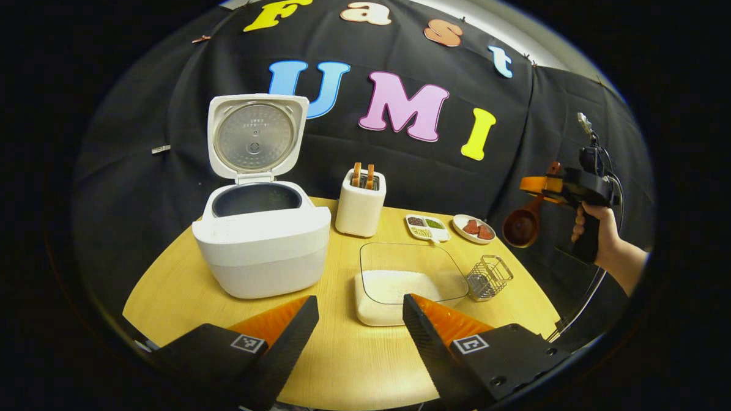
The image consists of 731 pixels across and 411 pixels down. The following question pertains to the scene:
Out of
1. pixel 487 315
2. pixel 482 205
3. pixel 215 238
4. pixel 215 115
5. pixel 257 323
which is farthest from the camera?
pixel 482 205

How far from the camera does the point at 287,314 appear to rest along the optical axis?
0.105m

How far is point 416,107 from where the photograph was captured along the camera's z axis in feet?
2.205

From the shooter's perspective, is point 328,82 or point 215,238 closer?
point 215,238

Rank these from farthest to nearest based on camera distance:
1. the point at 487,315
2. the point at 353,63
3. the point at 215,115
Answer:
the point at 353,63 → the point at 487,315 → the point at 215,115

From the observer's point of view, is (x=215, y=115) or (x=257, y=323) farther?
(x=215, y=115)

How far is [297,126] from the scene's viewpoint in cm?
42.4

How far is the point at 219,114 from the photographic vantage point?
296 mm

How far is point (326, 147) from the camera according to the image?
2.354ft

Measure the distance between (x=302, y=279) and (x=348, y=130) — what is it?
618 millimetres

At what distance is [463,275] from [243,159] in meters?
0.678

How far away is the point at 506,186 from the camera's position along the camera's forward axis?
818mm

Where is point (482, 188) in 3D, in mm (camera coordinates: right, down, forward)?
(581, -98, 847)

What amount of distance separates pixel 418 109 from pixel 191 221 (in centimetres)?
117.6

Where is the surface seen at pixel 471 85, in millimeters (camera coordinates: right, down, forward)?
(459, -586, 593)

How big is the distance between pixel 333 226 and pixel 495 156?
0.819m

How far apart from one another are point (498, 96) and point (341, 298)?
3.400 feet

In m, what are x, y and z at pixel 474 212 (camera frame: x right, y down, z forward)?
(0.575, 0.038, 0.914)

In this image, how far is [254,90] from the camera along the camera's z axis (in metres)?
0.554

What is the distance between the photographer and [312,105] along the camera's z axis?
0.635 metres

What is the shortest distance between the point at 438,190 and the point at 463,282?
0.524 m

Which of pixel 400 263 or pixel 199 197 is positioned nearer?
pixel 400 263

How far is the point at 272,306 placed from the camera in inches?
11.61
